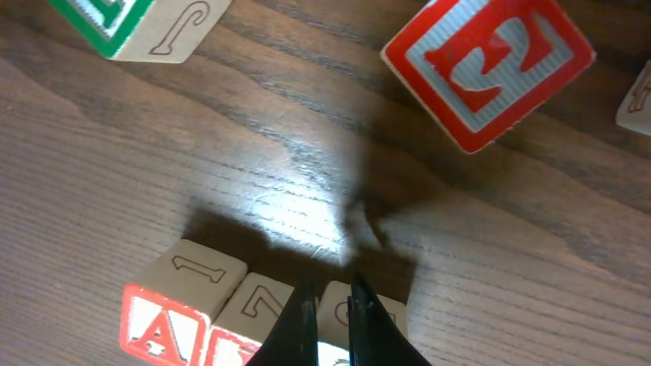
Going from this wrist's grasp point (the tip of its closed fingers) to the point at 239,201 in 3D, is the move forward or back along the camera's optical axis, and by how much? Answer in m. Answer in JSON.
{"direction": "forward", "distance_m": 0.025}

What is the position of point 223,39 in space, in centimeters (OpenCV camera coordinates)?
(-3.1, -4.5, 10.3)

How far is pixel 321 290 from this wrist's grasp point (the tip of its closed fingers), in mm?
30

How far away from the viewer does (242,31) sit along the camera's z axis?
0.101 m

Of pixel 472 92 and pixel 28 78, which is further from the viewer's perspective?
pixel 28 78

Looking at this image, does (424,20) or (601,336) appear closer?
(424,20)

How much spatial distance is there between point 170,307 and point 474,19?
110 mm

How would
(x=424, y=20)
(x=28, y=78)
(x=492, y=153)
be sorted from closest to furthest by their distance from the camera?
(x=424, y=20), (x=492, y=153), (x=28, y=78)

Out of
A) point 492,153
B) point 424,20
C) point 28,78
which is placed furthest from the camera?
point 28,78

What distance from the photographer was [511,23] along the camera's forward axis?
0.062m

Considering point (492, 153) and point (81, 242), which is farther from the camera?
point (81, 242)

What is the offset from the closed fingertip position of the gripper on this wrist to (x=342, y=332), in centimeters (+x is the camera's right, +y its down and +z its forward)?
(0.6, 1.2, 0.6)

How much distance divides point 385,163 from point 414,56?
43mm

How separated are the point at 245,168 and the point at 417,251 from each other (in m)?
0.066

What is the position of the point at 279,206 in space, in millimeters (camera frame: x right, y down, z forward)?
(-15, 9, 117)

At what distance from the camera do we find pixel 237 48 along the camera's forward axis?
0.339 ft

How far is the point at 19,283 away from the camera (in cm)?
15.4

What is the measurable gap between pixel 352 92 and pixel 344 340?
0.075 m

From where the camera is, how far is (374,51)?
96mm

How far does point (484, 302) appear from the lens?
4.46 inches

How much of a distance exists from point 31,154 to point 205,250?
0.267 feet

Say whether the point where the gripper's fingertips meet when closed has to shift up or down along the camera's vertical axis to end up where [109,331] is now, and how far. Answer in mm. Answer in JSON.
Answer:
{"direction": "down", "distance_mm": 36}

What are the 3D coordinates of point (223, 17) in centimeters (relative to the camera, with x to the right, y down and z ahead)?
(-3.1, -5.1, 10.1)

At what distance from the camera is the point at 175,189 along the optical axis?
0.123 metres

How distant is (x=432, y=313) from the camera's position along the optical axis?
4.66 inches

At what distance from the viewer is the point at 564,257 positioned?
0.341 feet

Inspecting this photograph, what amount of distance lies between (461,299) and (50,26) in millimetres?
171
